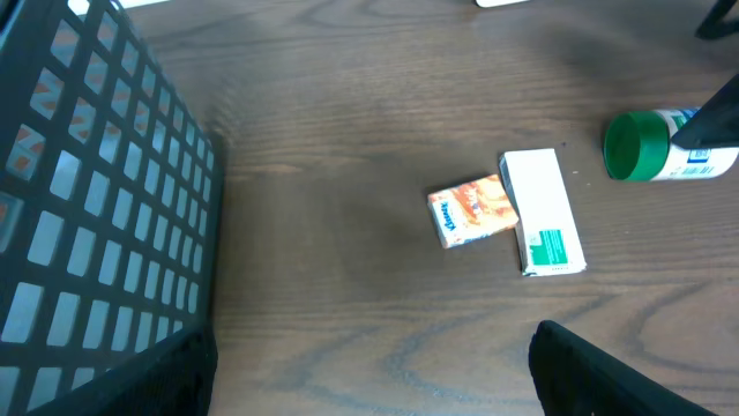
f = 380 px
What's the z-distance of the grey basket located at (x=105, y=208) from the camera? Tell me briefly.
Maybe 22.9 centimetres.
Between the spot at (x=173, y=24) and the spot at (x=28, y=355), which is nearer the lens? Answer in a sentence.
It's the spot at (x=28, y=355).
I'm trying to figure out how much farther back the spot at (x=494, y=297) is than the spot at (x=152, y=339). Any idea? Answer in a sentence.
The gap is 8.6 centimetres.
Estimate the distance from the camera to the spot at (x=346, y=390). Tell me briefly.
Somewhere near 34.3 centimetres.
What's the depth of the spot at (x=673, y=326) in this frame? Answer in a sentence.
Its depth is about 32.9 centimetres.
